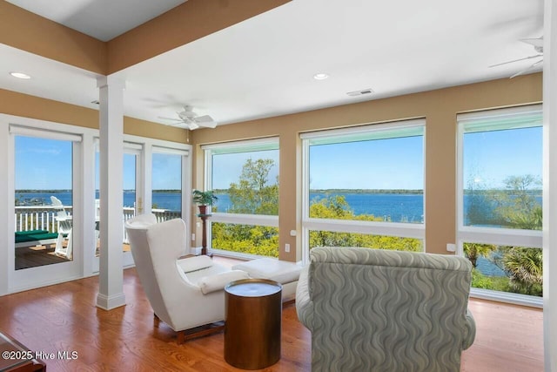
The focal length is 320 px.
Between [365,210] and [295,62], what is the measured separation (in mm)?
2500

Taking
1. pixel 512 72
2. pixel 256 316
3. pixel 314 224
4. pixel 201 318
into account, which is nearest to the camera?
pixel 256 316

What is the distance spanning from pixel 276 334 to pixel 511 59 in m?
3.20

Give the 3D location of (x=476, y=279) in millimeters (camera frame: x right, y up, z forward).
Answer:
(2450, -1152, 3914)

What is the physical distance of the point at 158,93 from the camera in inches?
157

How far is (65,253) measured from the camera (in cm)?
443

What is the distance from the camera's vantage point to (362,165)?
4734 millimetres

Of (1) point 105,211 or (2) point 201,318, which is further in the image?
(1) point 105,211

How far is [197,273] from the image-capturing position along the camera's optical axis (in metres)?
3.24

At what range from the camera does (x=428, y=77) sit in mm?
3428

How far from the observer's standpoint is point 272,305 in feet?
7.44

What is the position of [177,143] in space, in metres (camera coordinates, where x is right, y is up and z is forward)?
(-1.91, 0.81, 6.01)

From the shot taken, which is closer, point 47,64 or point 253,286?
point 253,286

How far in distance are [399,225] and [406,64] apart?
84.2 inches

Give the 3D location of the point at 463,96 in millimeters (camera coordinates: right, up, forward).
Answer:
(2149, 1042, 3676)

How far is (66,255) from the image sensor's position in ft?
14.5

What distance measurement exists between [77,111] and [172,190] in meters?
2.10

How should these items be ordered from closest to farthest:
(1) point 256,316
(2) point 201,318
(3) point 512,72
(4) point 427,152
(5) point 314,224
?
(1) point 256,316 → (2) point 201,318 → (3) point 512,72 → (4) point 427,152 → (5) point 314,224

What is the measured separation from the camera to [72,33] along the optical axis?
2.95 meters

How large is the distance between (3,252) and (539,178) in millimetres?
6302

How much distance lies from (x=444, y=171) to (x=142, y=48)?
3547 mm

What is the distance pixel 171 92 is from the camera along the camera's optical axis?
12.9 feet

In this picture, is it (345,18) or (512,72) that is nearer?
(345,18)
